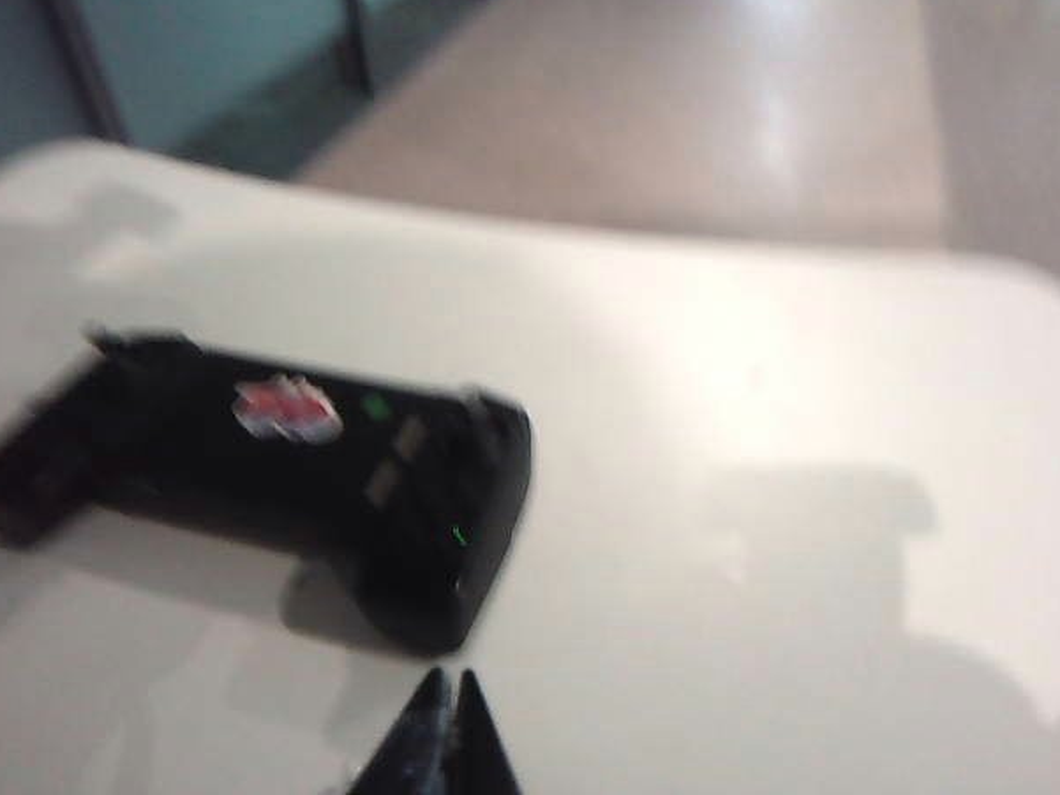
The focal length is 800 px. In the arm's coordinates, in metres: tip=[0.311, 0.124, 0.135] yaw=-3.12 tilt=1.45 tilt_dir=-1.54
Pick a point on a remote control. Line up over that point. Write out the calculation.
Remote control: pixel (288, 460)
Where the gripper would land: below the image
Error right in the image ≈ -0.100 m
Error up in the image ≈ 0.179 m
Image right, in the arm's axes = (cos(yaw), sin(yaw)) = (cos(-3.12), sin(-3.12)) = (-1.000, -0.022)
Image up, in the arm's axes = (-sin(yaw), cos(yaw)) = (0.022, -1.000)
Move = error right × image right + error up × image up = -0.100 × (-1.000, -0.022) + 0.179 × (0.022, -1.000) = (0.104, -0.177) m
New position = tip + move = (0.311, 0.124) + (0.104, -0.177) = (0.415, -0.053) m
Distance to move = √(0.104² + (-0.177)²) = 0.205 m
Lined up already (within 0.02 m)? 0.205 ≥ 0.02, so no
